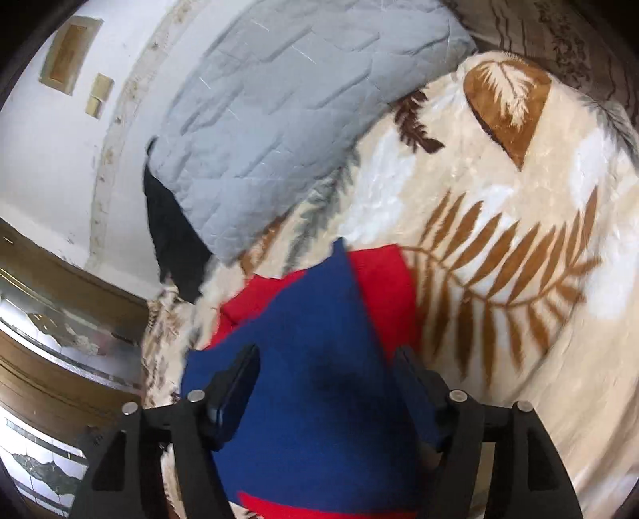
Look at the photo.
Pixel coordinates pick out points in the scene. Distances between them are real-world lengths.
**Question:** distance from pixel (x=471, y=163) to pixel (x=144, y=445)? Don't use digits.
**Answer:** ten inches

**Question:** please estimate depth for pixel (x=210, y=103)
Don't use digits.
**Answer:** twelve inches

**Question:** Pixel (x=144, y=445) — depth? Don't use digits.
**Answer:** two inches

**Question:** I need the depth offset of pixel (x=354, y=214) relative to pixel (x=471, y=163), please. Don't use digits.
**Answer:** four inches

